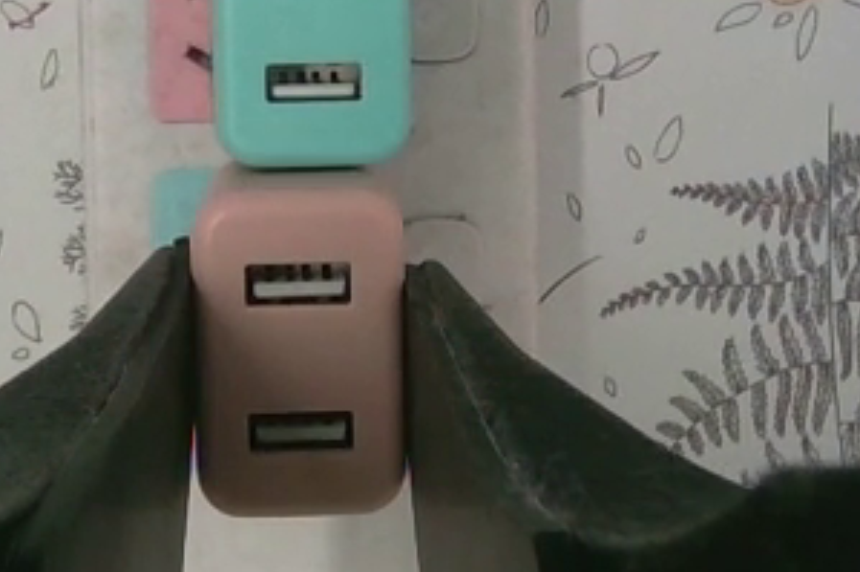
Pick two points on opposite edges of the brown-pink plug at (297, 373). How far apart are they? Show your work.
Actual size ≈ 4.0 cm
Edges: (297, 176), (297, 515)
Apparent size = 515 - 176 = 339 px
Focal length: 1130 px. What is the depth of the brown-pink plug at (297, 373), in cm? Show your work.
Depth = focal length × actual size / apparent size = 1130 × 4.0 / 339 = 13.3 cm
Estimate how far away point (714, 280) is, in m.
0.23
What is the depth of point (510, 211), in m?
0.20
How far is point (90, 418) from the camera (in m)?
0.09
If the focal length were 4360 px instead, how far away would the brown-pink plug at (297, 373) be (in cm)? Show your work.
Depth = focal length × actual size / apparent size = 4360 × 4.0 / 339 = 51.4 cm
